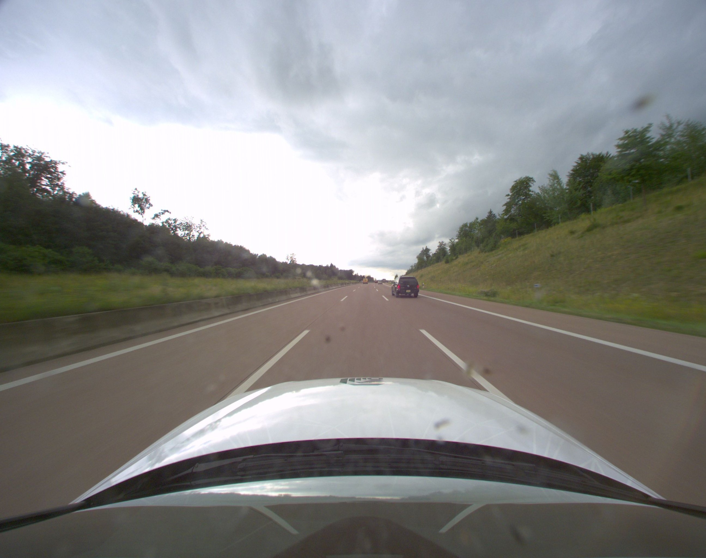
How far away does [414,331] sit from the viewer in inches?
301

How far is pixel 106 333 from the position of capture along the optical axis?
6.68 meters

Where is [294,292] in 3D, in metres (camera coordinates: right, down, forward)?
(-5.90, 1.41, 24.61)

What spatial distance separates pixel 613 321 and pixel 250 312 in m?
14.5

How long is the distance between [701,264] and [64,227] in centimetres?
6275

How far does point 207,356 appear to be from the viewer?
5.35 metres

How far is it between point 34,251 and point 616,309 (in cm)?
5078

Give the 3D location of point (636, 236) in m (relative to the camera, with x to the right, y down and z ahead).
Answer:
(20.21, -2.93, 19.18)

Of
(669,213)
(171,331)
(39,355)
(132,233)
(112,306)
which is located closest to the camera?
(39,355)

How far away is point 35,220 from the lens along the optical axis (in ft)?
110

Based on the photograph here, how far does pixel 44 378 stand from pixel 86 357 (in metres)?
1.28

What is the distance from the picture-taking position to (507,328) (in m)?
7.92

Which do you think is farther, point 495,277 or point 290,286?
point 495,277

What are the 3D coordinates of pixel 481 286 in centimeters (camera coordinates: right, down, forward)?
(1414, 98, 3023)

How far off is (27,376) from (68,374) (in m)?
0.63

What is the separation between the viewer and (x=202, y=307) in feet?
35.0

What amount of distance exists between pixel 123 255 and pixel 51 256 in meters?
15.6

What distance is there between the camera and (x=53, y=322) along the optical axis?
5600mm

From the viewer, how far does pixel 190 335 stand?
7.57m

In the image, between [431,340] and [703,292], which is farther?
[703,292]

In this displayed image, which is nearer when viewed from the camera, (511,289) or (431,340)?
(431,340)

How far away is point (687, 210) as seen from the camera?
18444 millimetres

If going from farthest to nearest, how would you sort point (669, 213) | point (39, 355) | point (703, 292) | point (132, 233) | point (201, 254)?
point (201, 254) > point (132, 233) > point (669, 213) > point (703, 292) > point (39, 355)
